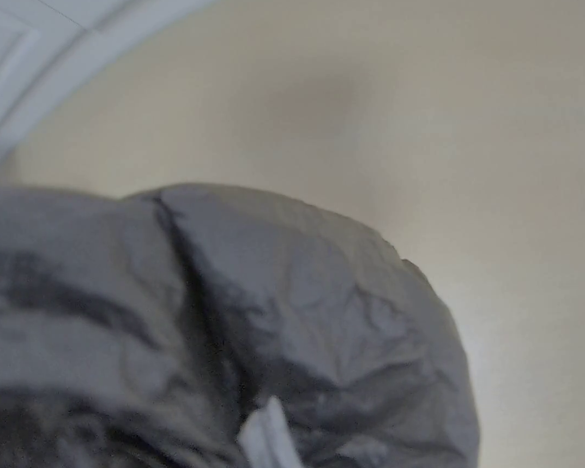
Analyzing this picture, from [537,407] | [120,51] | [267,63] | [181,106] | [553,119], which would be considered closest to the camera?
[537,407]

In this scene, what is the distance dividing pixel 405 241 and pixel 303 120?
0.153m

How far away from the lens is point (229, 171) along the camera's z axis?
0.970ft

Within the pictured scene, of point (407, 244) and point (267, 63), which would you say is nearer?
point (407, 244)

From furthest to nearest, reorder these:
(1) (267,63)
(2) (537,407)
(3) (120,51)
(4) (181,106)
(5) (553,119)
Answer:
(3) (120,51) → (4) (181,106) → (1) (267,63) → (5) (553,119) → (2) (537,407)

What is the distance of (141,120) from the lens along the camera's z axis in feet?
1.167

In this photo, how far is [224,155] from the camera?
300 mm

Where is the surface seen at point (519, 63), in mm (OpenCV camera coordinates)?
(217, -175, 205)

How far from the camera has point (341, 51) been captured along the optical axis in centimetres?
26.7

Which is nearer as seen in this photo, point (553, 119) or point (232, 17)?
point (553, 119)

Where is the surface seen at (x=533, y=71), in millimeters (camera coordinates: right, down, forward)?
(229, -168, 200)

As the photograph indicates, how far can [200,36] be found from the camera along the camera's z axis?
33.6cm

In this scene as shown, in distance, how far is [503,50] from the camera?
211mm

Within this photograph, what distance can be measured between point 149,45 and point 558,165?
54.2cm

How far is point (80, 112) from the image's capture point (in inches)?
16.60

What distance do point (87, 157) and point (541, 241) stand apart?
1.946 feet

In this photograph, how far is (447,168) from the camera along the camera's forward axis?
0.732ft

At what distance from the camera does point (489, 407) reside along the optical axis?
186mm

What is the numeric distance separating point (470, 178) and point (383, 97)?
0.362 feet

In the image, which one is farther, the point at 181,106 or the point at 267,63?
the point at 181,106

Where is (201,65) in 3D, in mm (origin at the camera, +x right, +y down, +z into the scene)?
(-117, -215, 328)

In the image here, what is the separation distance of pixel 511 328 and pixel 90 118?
63.0 centimetres

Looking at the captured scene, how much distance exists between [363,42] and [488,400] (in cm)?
36.6
